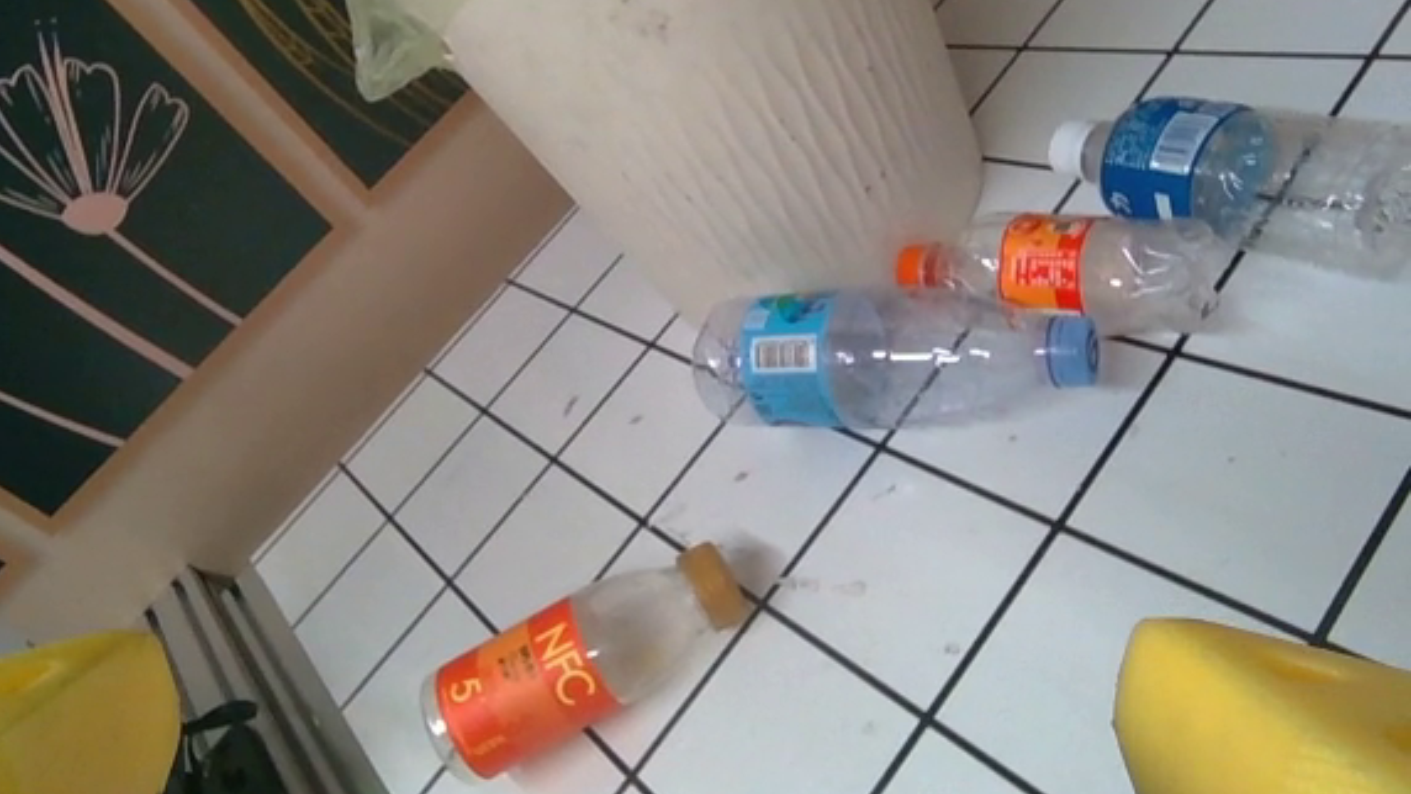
Question: how wide the bottle seen at x=608, y=642 is? Measure in centimeters.
Answer: Approx. 5.5 cm.

Question: Estimate the actual length of the bottle seen at x=608, y=642. Measure in centimeters.
Answer: Approx. 15.9 cm.

Question: distance from the large round cream-white plastic bin seen at x=716, y=60 to the bottle seen at x=608, y=642? Measure in centimeters.
Answer: Approx. 27.0 cm.

